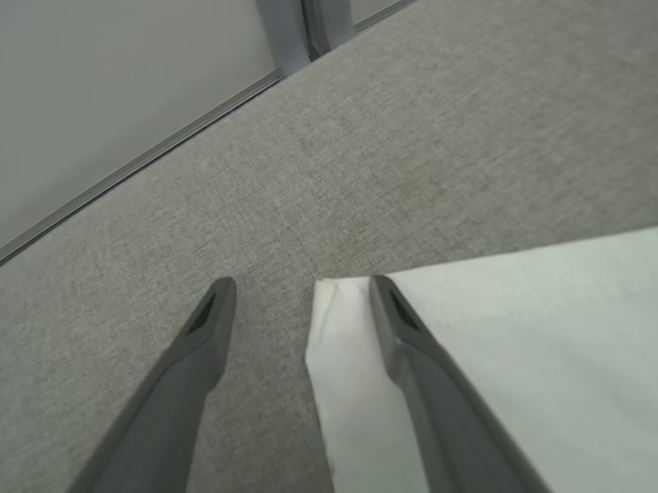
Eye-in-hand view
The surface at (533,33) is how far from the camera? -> Estimated at 12.0 cm.
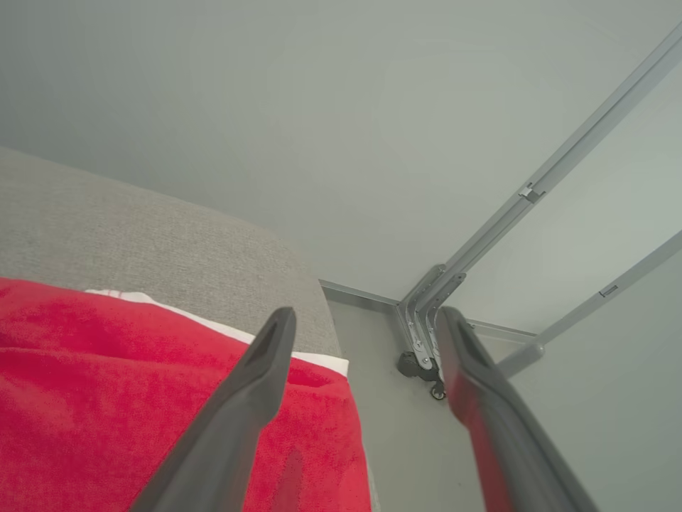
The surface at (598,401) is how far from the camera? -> Estimated at 55.2 cm.
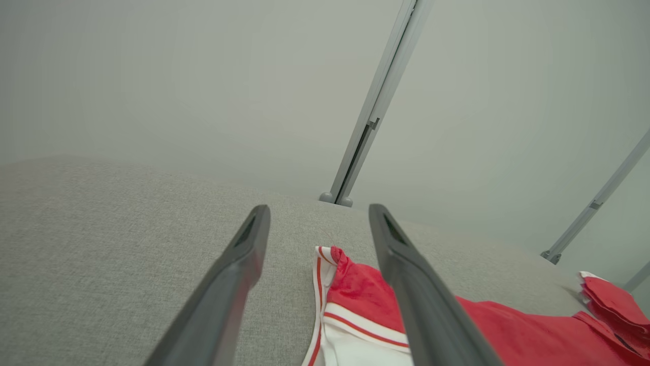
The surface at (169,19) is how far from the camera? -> Estimated at 52.4 cm.
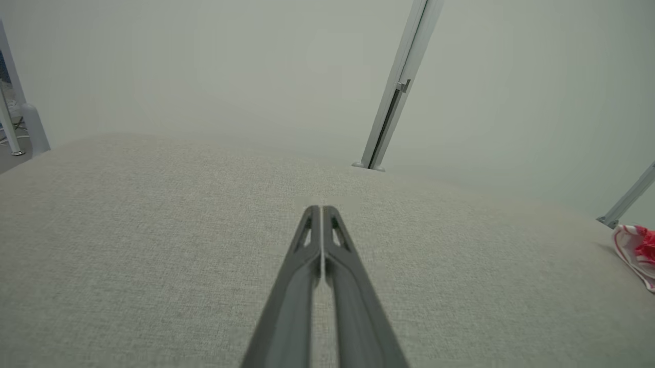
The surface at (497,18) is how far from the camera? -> Estimated at 58.5 cm.
